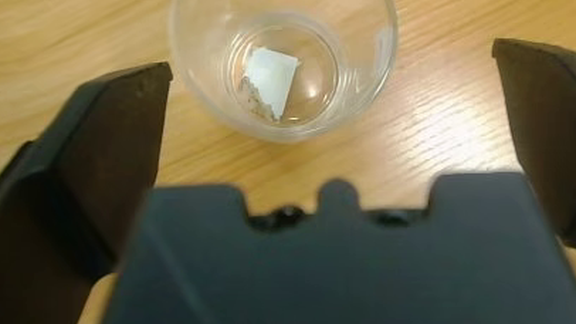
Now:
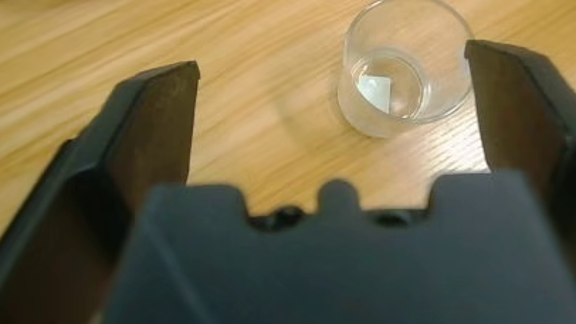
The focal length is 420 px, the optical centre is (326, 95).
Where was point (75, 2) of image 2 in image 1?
out of view
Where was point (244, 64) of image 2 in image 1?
[137, 9]
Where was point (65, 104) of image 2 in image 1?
out of view
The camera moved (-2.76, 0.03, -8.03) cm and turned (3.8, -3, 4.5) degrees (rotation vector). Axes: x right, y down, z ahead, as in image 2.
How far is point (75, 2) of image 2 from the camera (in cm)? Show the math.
In image 1: out of view, so can't triangulate
Depth ≈ 29.8 cm
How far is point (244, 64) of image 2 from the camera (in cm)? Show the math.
In image 1: (137, 9)
Lens distortion: small
With the camera's turn undone = (137, 9) rotated by (-3.8, 3, -4.5) degrees = (160, 53)
Parallax in x = 160 - 244 = -84 px
Pixels from centre = 160 - 326 = -166 px
Depth = (focal length × move right - pixels from centre × move ahead) / parallax = (420 × (-2.76) - (-166) × (-8.03)) / (-84) = (-1159.2 - 1332.98) / (-84) = -2492.18 / (-84) = 29.7 cm
